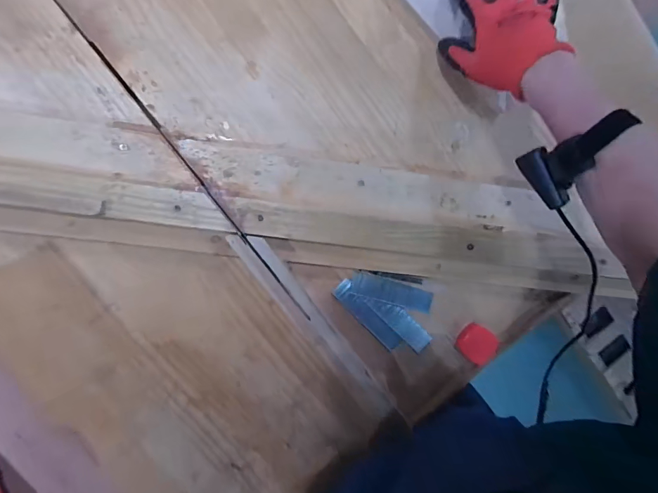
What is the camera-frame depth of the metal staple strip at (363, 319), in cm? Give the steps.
Edges: (338, 284), (394, 349)
Physical span parallel to the image plane ~ 11.3 cm
Span in pixels = sqrt((394 - 338)**2 + (349 - 284)**2) = 86 px
Focal length ~ 390 px
Depth = focal length * physical span / span in pixels = 390 * 11.3 / 86 = 51.2 cm
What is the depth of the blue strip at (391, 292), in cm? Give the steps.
Edges: (351, 279), (432, 303)
Physical span parallel to the image plane ~ 11.0 cm
Span in pixels = sqrt((432 - 351)**2 + (303 - 279)**2) = 84 px
Depth = focal length * physical span / span in pixels = 390 * 11.0 / 84 = 51.1 cm
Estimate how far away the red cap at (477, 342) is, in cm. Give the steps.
Edges: (461, 330), (493, 357)
Physical span parallel to the image plane ~ 5.7 cm
Span in pixels = sqrt((493 - 461)**2 + (357 - 330)**2) = 42 px
Depth = focal length * physical span / span in pixels = 390 * 5.7 / 42 = 52.9 cm
